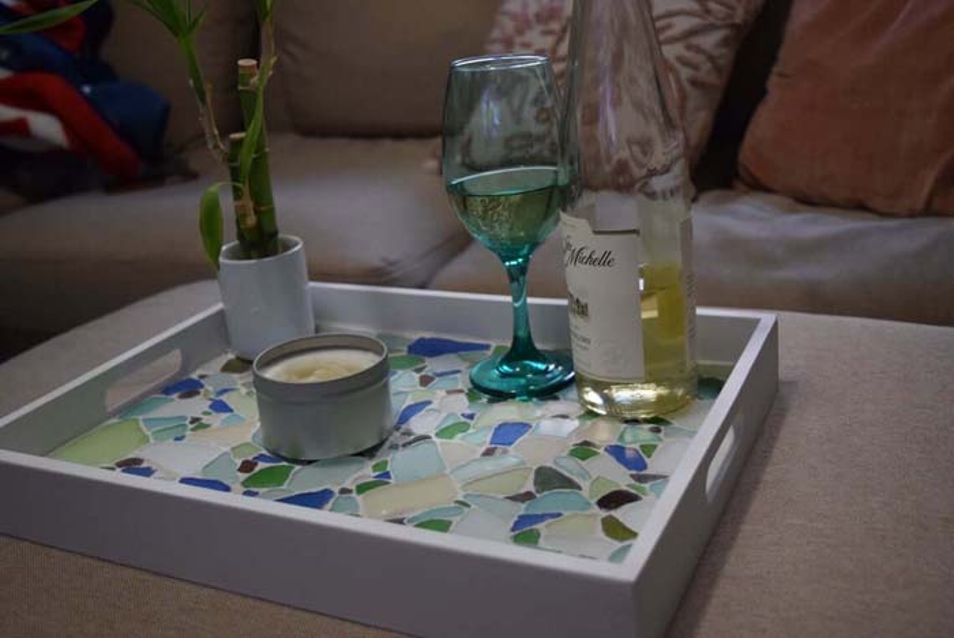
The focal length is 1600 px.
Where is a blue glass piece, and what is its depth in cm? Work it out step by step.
Location: (443, 346)
Edge pixels: (408, 346), (489, 346)
Span in the image = 489 - 408 = 81 px
Actual span ≈ 5.5 cm
Distance = focal length * actual span / span in the image = 1600 * 5.5 / 81 = 108.6 cm
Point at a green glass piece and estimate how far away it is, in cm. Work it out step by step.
Location: (104, 443)
Edge pixels: (51, 456), (145, 432)
Span in the image = sqrt((145 - 51)^2 + (456 - 432)^2) = 97 px
Actual span ≈ 6.0 cm
Distance = focal length * actual span / span in the image = 1600 * 6.0 / 97 = 99.0 cm
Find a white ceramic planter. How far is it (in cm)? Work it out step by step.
Location: (265, 297)
Edge pixels: (254, 357), (282, 235)
Span in the image = sqrt((282 - 254)^2 + (357 - 235)^2) = 125 px
Actual span ≈ 8.4 cm
Distance = focal length * actual span / span in the image = 1600 * 8.4 / 125 = 107.5 cm
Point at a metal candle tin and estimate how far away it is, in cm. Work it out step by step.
Location: (325, 402)
Edge pixels: (259, 412), (390, 393)
Span in the image = sqrt((390 - 259)^2 + (412 - 393)^2) = 132 px
Actual span ≈ 7.6 cm
Distance = focal length * actual span / span in the image = 1600 * 7.6 / 132 = 92.1 cm
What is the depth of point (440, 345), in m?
1.082
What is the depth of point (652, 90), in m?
0.973
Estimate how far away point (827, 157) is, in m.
1.422
